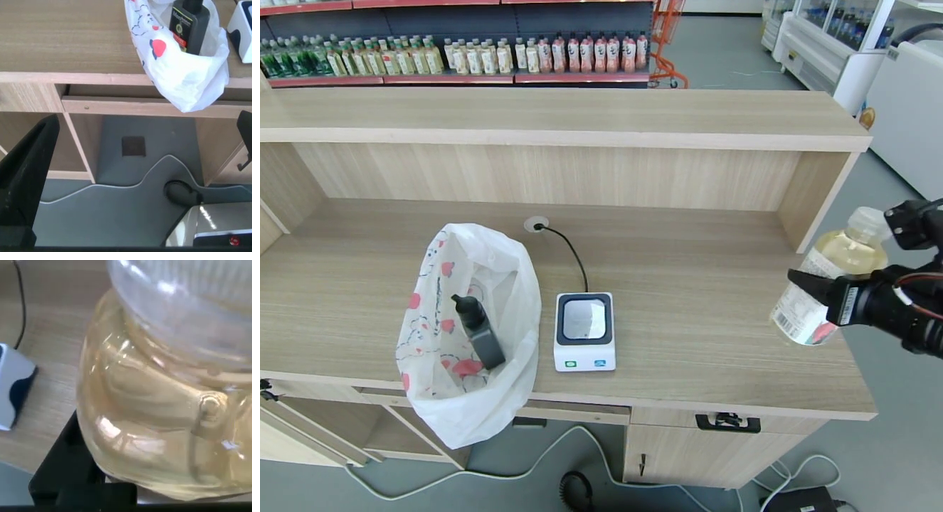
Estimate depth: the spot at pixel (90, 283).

48.9 centimetres

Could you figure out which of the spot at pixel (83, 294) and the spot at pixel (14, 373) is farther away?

the spot at pixel (83, 294)

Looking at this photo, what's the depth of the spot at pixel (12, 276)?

55.3 centimetres

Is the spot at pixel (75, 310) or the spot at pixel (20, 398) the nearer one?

the spot at pixel (20, 398)

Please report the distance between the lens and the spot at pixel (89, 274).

50.4 centimetres

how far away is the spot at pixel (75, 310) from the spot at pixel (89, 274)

10.7 centimetres

